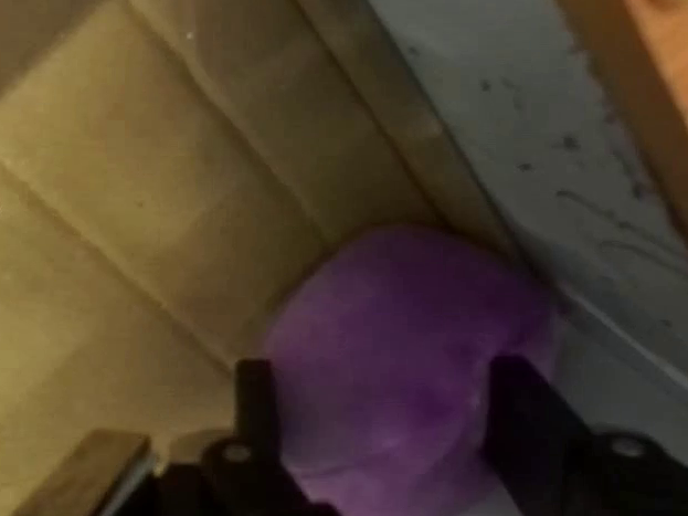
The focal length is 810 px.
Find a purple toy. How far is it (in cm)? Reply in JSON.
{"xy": [392, 325], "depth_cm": 16.3}
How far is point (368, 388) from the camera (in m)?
0.160
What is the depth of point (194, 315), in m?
0.186
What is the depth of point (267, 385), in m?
0.153
